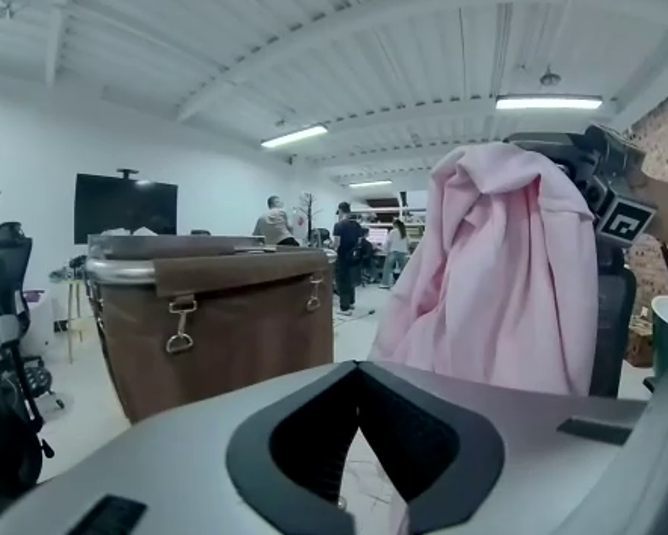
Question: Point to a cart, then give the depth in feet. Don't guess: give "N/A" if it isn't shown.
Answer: (215, 330), 0.9 feet

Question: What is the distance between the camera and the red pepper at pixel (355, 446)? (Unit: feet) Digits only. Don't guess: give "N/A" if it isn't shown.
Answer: N/A

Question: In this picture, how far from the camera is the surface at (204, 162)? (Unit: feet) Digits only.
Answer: 10.4

